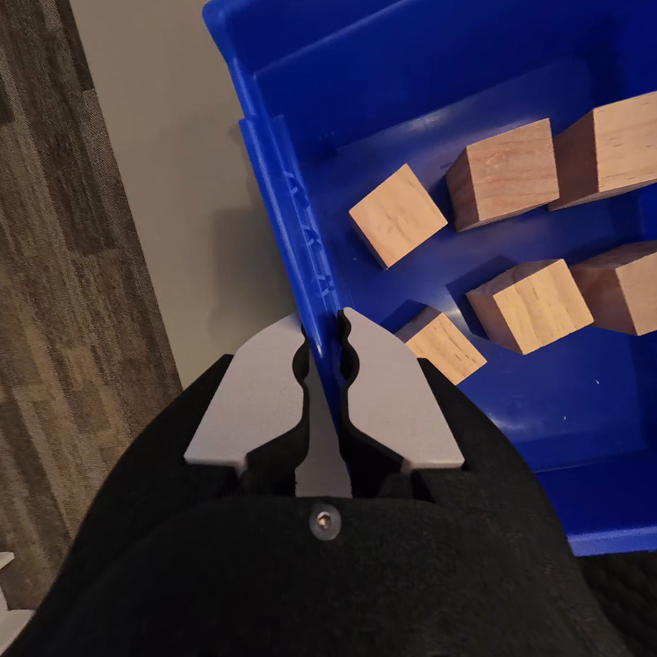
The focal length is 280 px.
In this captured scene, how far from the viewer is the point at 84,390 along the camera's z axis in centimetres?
113.4

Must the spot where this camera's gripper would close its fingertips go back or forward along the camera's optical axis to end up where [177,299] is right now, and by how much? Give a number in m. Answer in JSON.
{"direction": "forward", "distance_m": 0.077}

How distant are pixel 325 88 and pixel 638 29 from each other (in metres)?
0.162

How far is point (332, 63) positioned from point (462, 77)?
0.265 feet

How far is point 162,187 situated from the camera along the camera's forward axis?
206 mm

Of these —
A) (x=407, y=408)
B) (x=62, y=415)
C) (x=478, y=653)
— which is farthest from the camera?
(x=62, y=415)

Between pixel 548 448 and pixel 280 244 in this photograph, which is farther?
pixel 548 448

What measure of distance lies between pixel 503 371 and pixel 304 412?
0.579 ft

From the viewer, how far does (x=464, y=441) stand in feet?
0.224

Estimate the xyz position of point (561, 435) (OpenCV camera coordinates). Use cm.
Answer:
(16.6, 7.6, 19.6)

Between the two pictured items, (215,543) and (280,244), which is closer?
(215,543)

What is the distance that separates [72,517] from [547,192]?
1.962 meters

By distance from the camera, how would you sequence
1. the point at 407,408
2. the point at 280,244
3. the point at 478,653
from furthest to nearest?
the point at 280,244
the point at 407,408
the point at 478,653

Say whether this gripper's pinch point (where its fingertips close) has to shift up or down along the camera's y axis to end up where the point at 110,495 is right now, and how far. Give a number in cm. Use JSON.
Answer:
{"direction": "down", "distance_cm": 4.2}

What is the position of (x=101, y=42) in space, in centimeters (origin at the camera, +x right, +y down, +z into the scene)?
(-15.9, -20.0, 19.3)

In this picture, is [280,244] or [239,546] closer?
[239,546]

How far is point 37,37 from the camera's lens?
35.93 inches

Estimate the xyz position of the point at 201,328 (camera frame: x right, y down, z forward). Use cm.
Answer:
(-10.3, 0.0, 22.3)

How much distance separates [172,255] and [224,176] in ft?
0.236

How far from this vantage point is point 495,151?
0.140 metres

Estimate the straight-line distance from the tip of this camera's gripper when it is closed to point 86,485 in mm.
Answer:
1678

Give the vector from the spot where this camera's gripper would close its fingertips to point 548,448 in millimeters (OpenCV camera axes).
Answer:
(159, 94, 55)

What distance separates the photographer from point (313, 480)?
0.771 ft

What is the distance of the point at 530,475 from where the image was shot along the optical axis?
0.062m

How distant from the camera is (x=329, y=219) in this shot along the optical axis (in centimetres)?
19.0

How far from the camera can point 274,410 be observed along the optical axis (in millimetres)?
75

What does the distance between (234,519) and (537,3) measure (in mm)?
219
